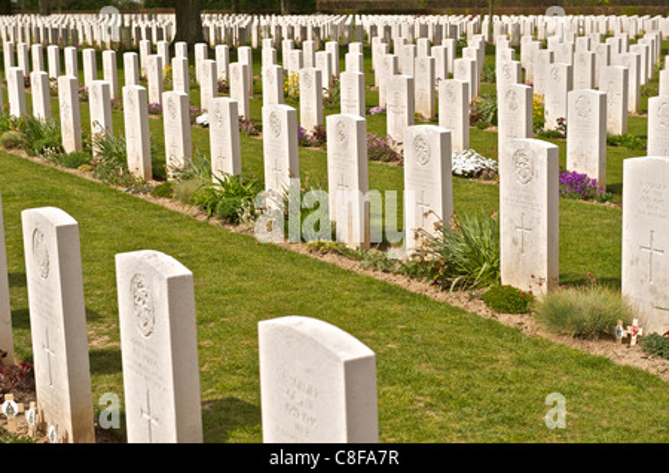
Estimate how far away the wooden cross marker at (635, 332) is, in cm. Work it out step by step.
Edges: (633, 318), (637, 343)
Physical size across the view ≈ 20.1 cm
Size in pixels = √((637 − 633)² + (343 − 318)²) = 25 px
Focal length ≈ 990 px
Depth = focal length × physical size ÷ size in pixels = 990 × 20.1 ÷ 25 = 796.0 cm
